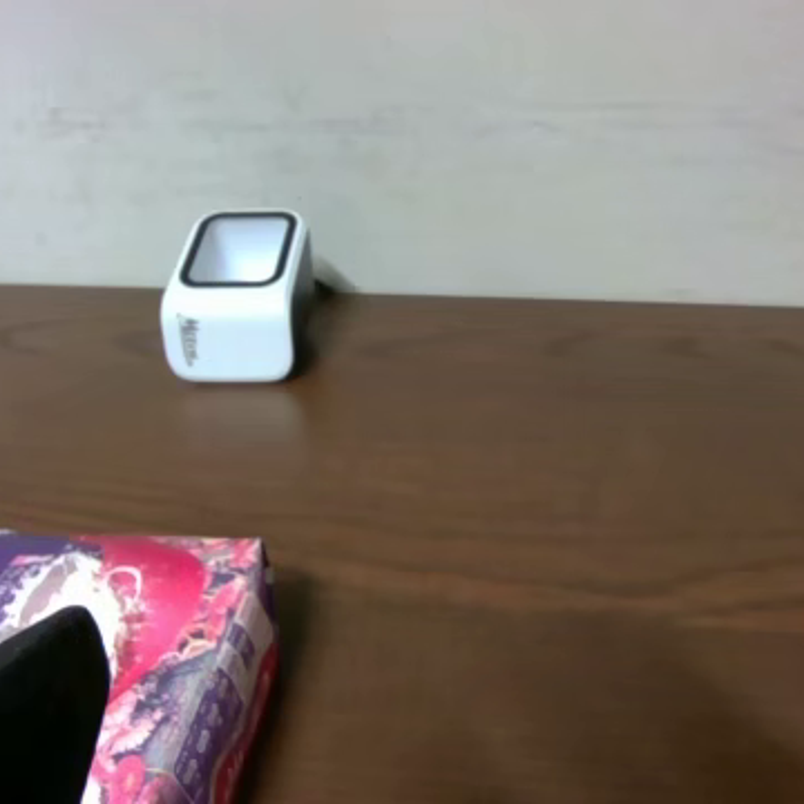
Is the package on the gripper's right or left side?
Left.

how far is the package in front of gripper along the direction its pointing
Around 128 millimeters.

